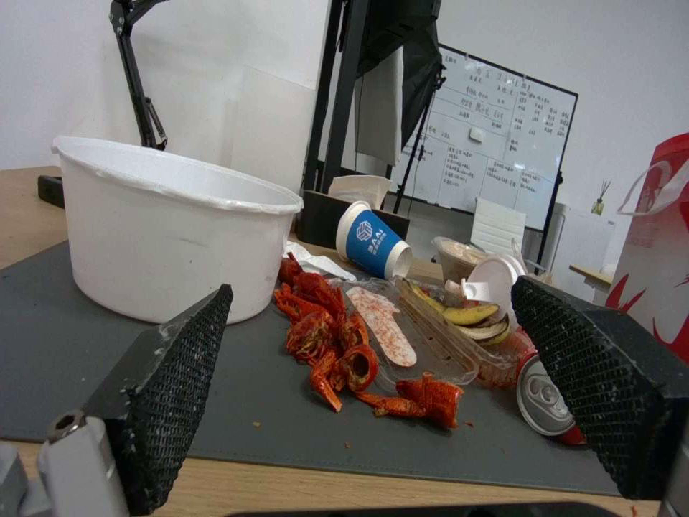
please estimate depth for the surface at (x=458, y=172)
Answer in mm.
2661 millimetres.
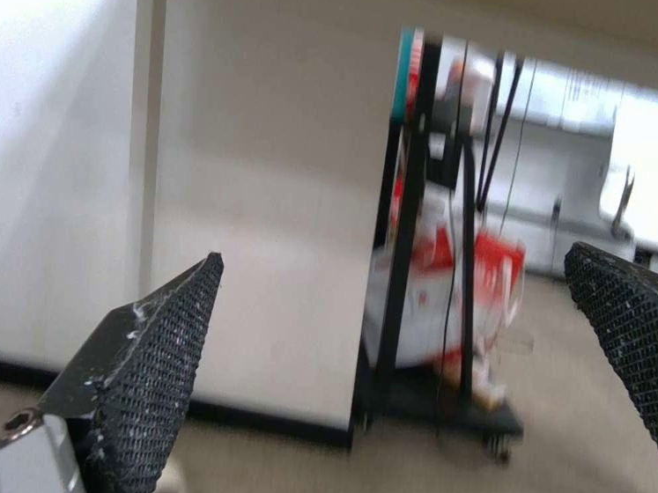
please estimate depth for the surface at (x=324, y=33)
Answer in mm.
772 millimetres.
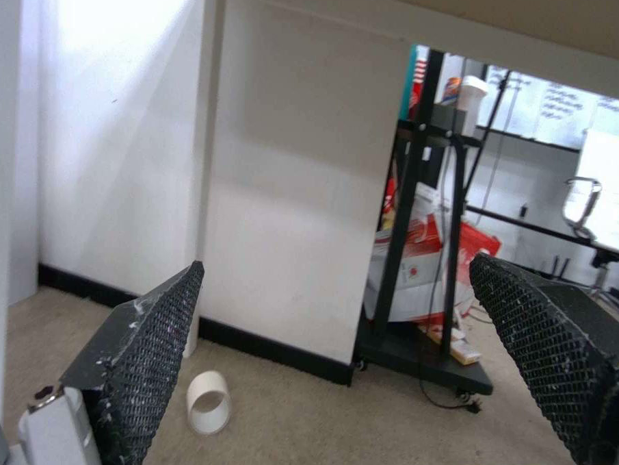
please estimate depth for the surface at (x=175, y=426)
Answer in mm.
651 millimetres.
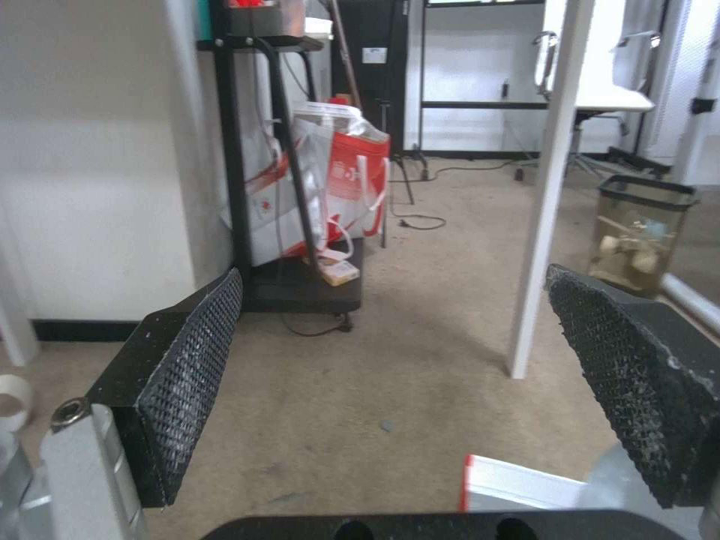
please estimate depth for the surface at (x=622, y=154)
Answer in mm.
2464 millimetres.
